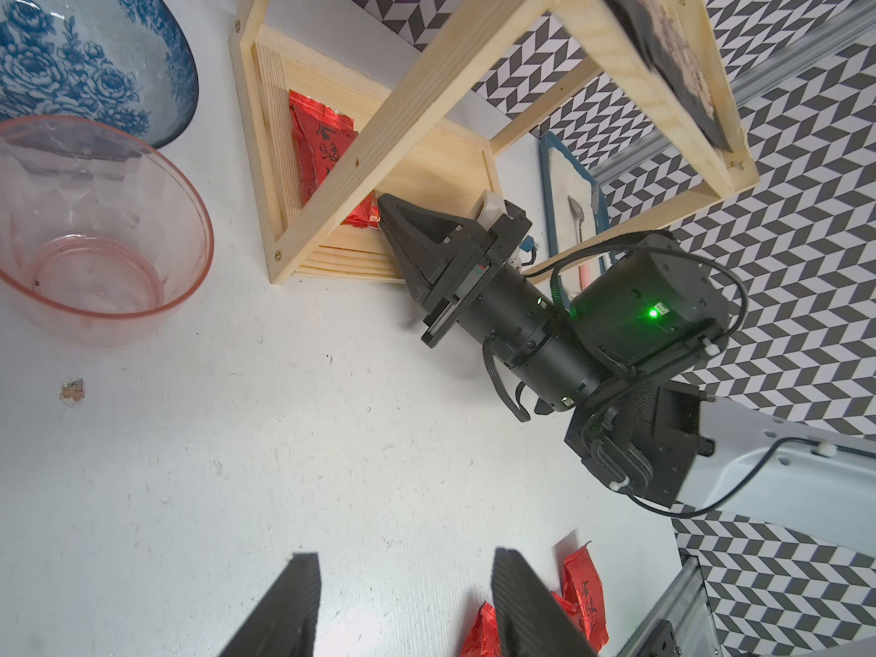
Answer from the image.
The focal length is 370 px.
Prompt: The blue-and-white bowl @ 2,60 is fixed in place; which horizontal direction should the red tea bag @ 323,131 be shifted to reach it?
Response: Left

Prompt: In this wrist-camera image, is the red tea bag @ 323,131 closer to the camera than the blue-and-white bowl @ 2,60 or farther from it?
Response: Farther

